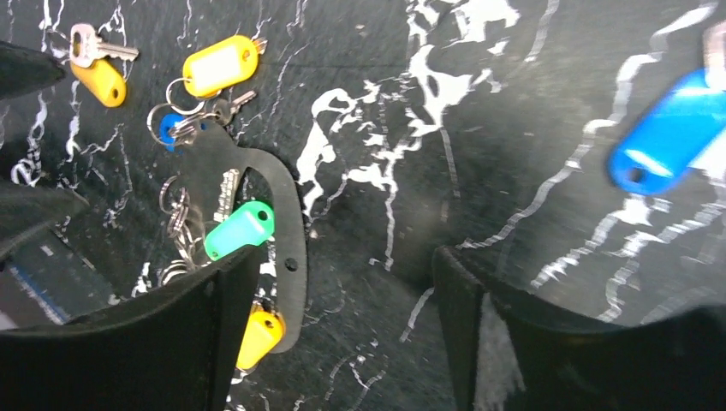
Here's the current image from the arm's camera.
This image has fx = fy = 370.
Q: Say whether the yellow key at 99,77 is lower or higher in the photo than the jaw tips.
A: higher
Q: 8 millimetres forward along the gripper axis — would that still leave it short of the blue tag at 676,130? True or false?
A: true
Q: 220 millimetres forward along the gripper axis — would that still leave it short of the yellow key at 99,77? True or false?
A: false
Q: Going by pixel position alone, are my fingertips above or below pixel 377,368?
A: above
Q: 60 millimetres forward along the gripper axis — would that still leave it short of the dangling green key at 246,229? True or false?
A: false
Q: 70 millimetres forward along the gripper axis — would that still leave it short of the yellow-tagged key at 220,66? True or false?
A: true
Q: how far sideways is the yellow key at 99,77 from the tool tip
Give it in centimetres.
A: left by 15 centimetres
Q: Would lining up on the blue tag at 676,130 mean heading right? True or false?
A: true
